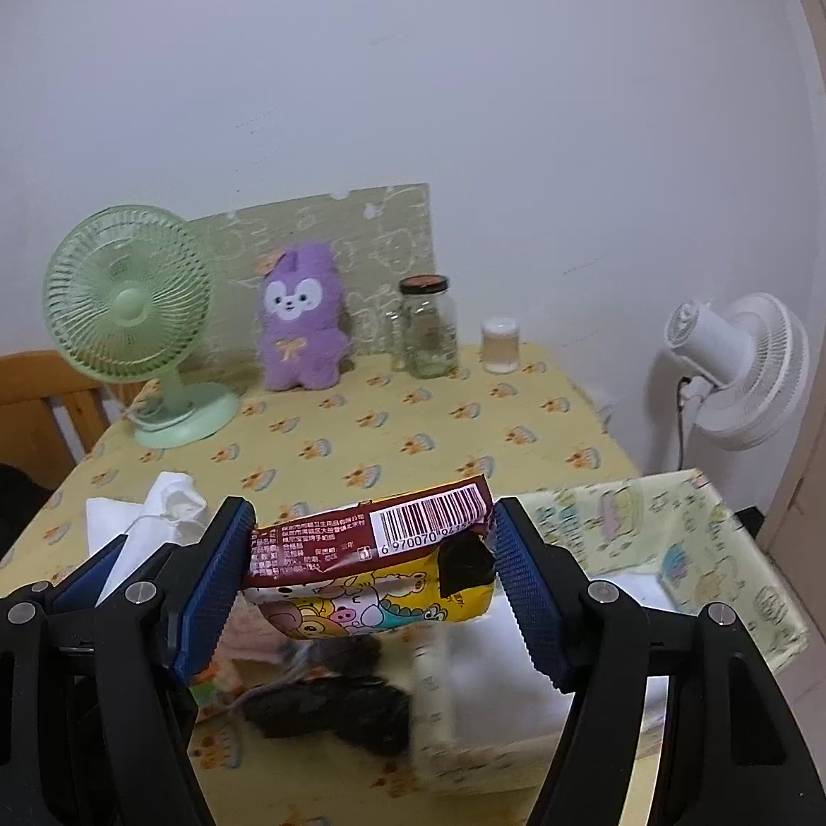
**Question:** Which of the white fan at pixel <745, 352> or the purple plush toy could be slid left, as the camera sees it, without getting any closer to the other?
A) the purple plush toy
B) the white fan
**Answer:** A

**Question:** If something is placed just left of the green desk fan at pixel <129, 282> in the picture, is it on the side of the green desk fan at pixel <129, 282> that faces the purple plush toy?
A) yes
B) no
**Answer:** B

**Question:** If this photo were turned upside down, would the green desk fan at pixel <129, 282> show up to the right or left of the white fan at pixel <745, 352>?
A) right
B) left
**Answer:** A

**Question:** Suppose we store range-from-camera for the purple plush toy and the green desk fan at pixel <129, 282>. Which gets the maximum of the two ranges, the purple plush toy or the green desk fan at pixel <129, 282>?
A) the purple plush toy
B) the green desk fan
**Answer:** A

